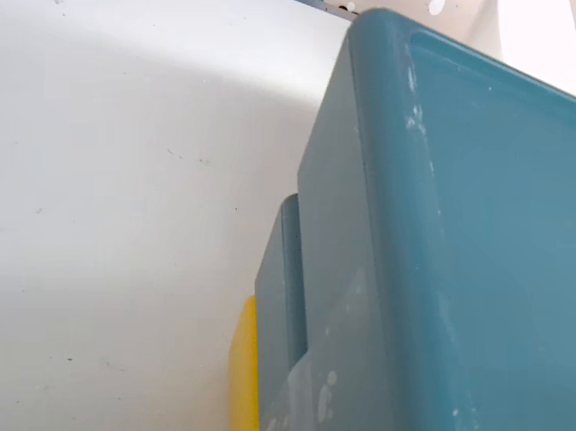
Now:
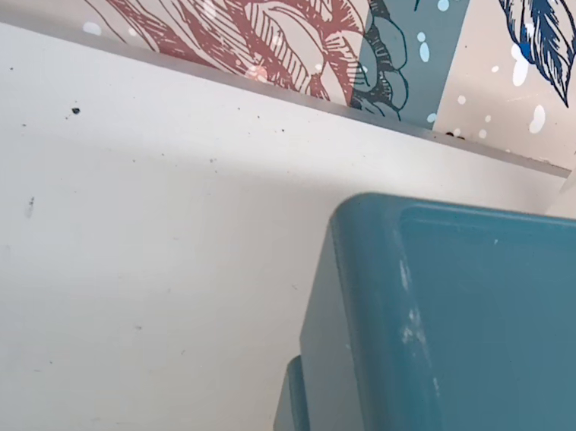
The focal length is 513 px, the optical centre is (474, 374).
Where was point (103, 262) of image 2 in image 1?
out of view
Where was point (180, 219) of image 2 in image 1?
[24, 66]
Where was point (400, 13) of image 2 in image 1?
out of view
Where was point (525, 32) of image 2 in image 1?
out of view
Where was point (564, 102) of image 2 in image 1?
out of view
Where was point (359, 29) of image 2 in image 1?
out of view
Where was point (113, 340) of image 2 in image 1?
out of view
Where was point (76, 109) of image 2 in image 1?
out of view
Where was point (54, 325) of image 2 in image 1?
out of view
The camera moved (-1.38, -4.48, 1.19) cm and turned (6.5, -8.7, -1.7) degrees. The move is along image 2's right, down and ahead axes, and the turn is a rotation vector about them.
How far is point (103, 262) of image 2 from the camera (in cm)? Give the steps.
In image 1: out of view, so can't triangulate
Depth by eye ≈ 32.3 cm
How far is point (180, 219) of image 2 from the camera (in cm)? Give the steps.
In image 1: (24, 66)
Lens distortion: small, but non-square pixels can throw off triangulation
Depth by eye ≈ 35.9 cm
